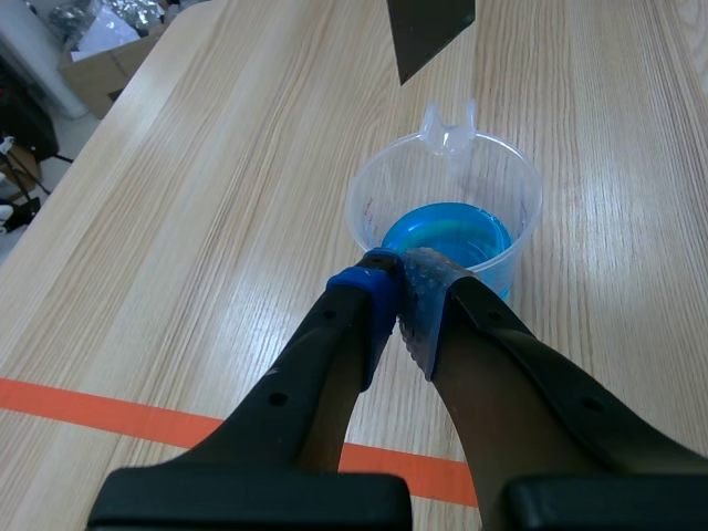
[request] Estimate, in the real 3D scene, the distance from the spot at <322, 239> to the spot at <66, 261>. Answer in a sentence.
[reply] A string stretched from the spot at <322, 239> to the spot at <66, 261> would measure 23.3 centimetres.
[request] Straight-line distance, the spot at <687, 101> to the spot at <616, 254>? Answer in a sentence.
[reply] The actual distance between the spot at <687, 101> and the spot at <616, 254> is close to 15.5 centimetres.
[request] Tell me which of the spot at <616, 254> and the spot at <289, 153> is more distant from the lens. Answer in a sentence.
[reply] In terms of distance to the camera, between the spot at <616, 254> and the spot at <289, 153> the larger belongs to the spot at <289, 153>.
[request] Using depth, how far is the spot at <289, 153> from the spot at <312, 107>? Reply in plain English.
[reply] Straight-line distance, the spot at <289, 153> to the spot at <312, 107>: 6.1 centimetres.
